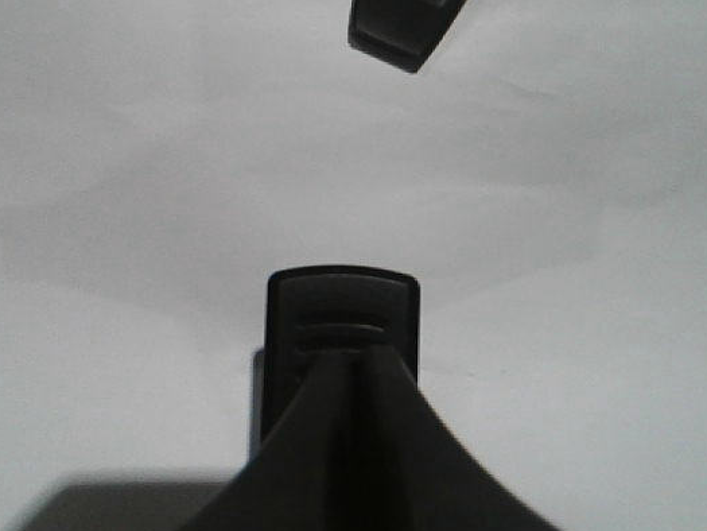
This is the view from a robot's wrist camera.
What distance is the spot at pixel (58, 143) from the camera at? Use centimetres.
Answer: 22.0
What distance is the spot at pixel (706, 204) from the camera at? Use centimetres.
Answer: 22.9
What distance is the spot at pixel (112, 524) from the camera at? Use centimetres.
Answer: 19.9
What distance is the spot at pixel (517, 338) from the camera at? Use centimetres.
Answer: 21.8
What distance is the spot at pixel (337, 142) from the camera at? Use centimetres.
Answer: 23.4
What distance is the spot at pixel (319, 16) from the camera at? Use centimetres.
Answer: 24.2
